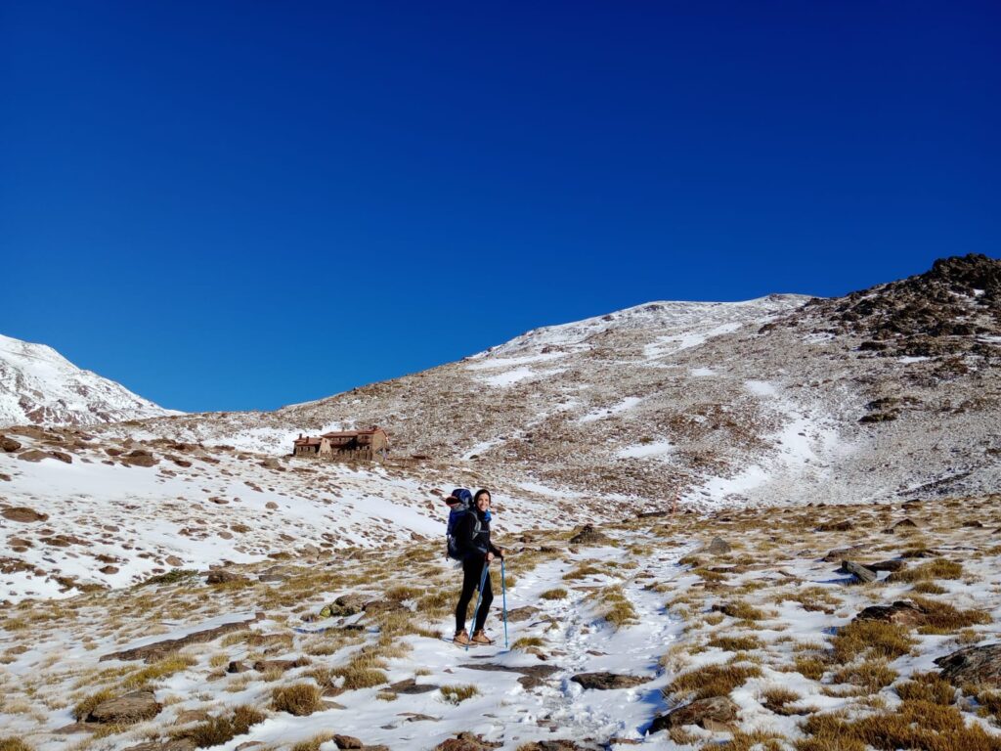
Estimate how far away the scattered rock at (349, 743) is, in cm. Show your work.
Opposite edges: (334, 742), (362, 742)
Physical span: about 32.8 cm
Apparent span = 362 - 334 = 28 px
Focal length: about 590 px
Distance from the camera = focal length * physical span / apparent span = 590 * 32.8 / 28 = 691.1 cm
